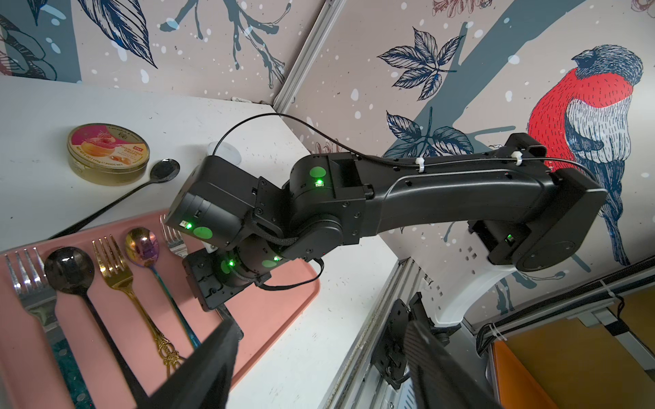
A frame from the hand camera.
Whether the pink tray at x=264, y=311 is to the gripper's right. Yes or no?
No.
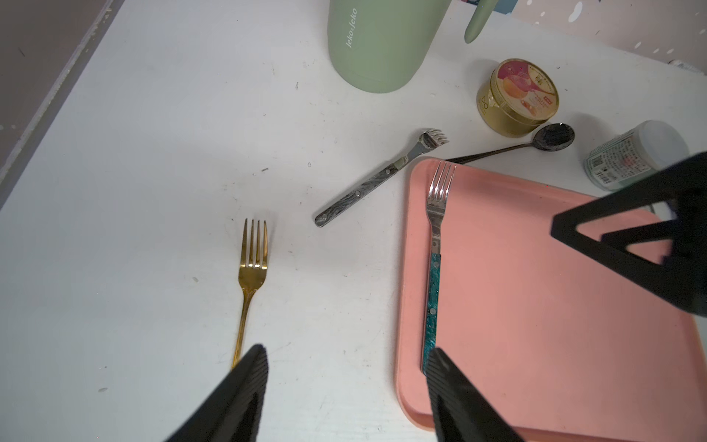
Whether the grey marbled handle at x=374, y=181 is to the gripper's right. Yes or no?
Yes.
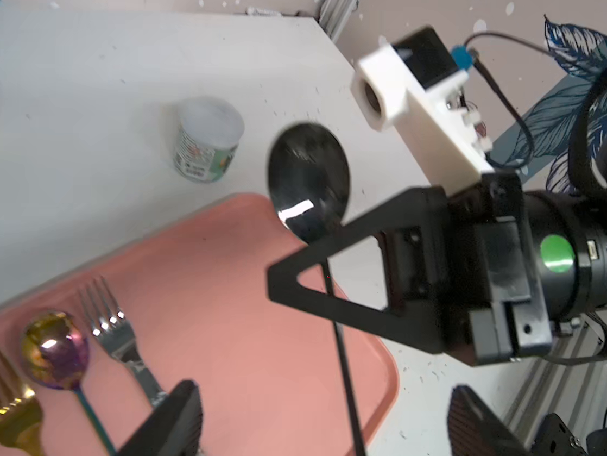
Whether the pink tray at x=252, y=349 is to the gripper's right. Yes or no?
No.
